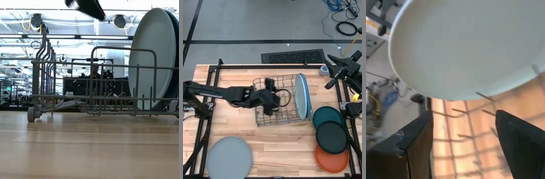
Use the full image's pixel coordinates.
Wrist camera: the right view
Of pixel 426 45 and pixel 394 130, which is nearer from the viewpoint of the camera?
pixel 426 45

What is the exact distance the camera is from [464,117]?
42.1cm

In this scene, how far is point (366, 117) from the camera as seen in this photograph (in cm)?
260.8

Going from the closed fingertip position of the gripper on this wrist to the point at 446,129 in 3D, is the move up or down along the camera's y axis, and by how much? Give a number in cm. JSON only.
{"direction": "down", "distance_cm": 9.2}

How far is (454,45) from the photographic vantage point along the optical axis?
0.713 feet

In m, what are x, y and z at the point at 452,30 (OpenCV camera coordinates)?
(-0.004, -0.072, 0.197)

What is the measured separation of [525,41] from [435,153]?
37.1 centimetres

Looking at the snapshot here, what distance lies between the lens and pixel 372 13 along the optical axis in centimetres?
229.0

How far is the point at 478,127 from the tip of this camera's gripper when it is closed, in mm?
290

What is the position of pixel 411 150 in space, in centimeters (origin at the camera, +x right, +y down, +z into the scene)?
(-1.7, 2.4, 6.2)

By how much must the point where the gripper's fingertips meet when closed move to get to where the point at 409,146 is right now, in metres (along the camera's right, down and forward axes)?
(-0.025, 0.002, -0.048)

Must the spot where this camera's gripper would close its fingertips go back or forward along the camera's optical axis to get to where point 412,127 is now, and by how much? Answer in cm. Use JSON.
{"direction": "back", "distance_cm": 3.1}

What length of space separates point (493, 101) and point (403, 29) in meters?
0.266

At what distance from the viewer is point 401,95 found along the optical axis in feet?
7.315

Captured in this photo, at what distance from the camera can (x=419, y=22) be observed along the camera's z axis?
18.0cm

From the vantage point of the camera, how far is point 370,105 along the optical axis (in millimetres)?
2666

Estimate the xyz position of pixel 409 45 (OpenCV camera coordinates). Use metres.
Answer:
(-0.058, -0.056, 0.203)

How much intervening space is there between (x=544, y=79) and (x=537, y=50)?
9.6cm

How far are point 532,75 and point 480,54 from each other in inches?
4.13

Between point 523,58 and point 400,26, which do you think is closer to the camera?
point 400,26

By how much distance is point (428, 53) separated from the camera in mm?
223

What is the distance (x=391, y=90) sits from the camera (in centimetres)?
247.2

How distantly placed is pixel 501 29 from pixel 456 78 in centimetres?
10.9

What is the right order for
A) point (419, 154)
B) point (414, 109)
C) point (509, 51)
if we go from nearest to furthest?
point (419, 154), point (509, 51), point (414, 109)

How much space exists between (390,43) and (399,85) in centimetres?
228.4

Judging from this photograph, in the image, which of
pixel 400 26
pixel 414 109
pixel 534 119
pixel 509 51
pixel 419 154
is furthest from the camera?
pixel 414 109
